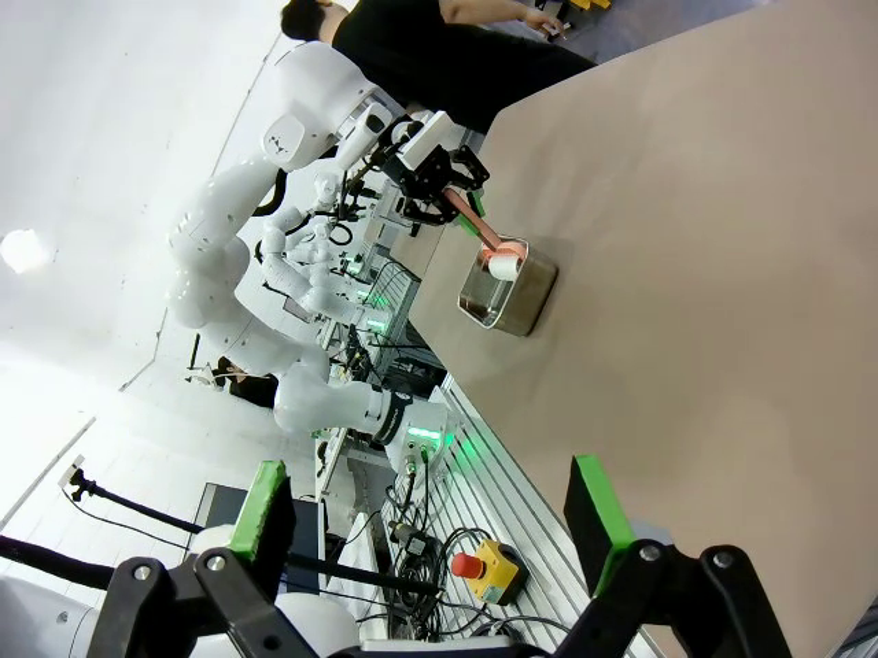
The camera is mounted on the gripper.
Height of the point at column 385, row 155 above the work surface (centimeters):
26.1
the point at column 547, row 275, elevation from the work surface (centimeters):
1.6
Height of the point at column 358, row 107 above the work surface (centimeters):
31.7
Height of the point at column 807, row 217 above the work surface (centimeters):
0.0
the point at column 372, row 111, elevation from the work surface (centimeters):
30.0
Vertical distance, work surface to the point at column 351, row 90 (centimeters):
33.5
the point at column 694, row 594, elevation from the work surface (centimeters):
21.5
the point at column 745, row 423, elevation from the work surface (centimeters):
0.0
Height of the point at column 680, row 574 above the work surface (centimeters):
21.6
